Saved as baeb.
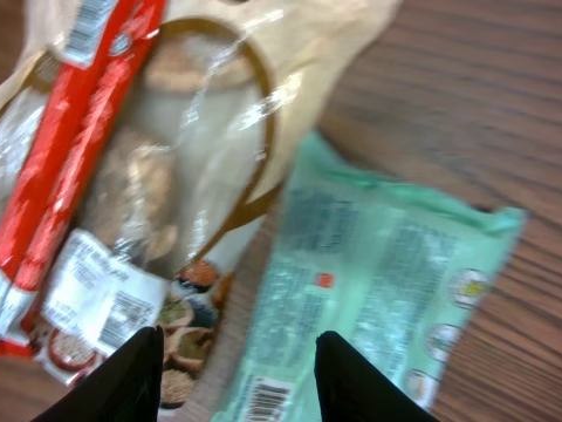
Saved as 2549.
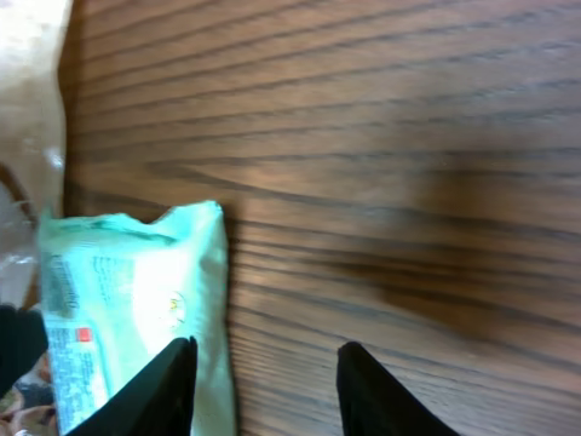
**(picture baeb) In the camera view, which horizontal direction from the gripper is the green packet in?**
right

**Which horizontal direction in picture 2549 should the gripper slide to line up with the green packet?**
left

